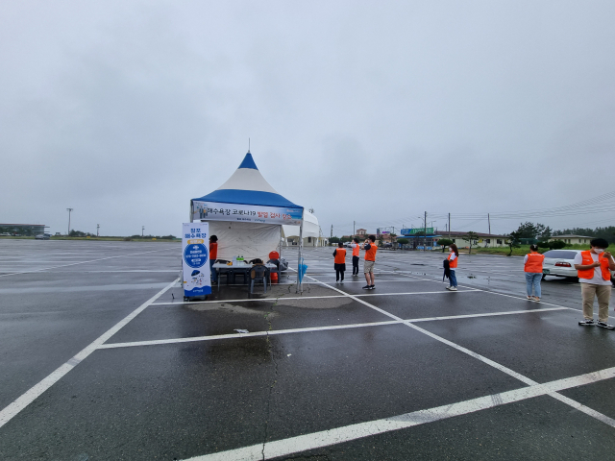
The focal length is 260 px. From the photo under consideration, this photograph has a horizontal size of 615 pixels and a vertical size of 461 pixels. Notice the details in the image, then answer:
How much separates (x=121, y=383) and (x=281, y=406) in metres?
2.00

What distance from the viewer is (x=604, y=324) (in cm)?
545

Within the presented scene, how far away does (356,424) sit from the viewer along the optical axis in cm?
250

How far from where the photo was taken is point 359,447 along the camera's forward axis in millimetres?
2221

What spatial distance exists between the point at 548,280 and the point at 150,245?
168 ft

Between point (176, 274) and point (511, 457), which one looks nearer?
point (511, 457)

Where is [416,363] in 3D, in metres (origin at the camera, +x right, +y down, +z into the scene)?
(1.58, 1.93, 3.78)

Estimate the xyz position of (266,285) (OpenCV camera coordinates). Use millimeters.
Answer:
(-1454, 1968, 9273)

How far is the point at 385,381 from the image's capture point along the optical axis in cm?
328

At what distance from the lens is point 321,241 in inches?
2886

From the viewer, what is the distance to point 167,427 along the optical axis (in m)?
2.43

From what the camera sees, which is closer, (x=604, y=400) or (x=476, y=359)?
(x=604, y=400)

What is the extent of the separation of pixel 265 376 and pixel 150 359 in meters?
1.78

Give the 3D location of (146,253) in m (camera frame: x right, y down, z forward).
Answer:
(-15.95, 2.24, 25.81)

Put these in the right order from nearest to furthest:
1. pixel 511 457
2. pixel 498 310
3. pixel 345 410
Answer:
pixel 511 457 < pixel 345 410 < pixel 498 310

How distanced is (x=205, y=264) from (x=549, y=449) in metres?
6.88

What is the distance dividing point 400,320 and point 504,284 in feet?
27.6

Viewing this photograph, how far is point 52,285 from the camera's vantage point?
8.70 m

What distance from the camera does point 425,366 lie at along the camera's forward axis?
3.70m

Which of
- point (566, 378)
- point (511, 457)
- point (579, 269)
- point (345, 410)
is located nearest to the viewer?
point (511, 457)

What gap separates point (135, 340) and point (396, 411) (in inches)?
168

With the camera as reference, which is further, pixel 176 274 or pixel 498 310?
pixel 176 274

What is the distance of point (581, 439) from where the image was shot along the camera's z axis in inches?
92.5
